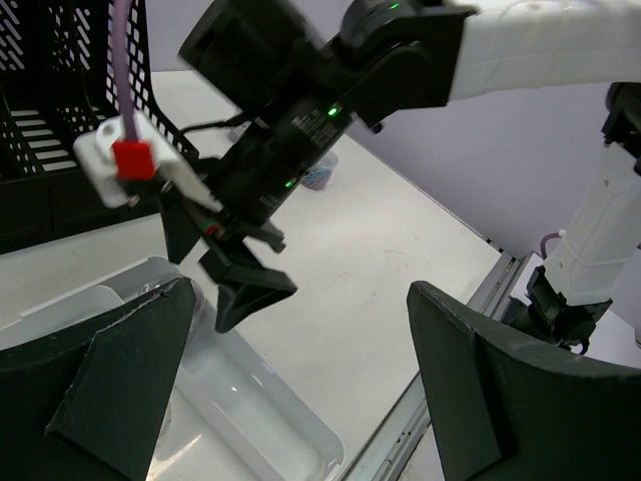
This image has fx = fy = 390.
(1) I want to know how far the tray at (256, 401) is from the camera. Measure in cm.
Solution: about 38.0 cm
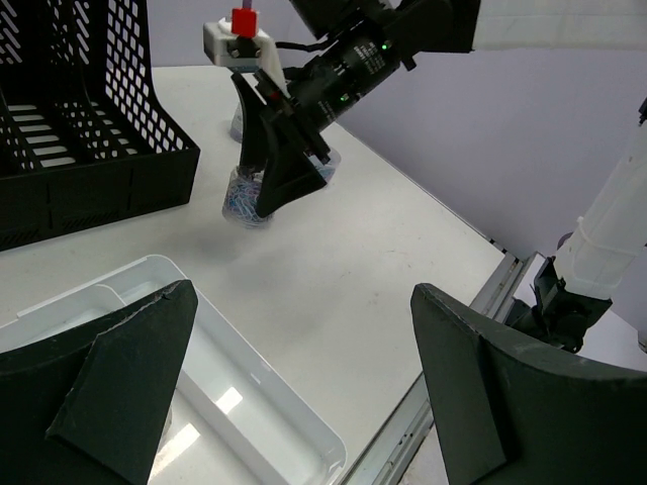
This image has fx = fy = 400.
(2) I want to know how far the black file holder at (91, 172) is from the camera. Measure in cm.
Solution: about 39.2 cm
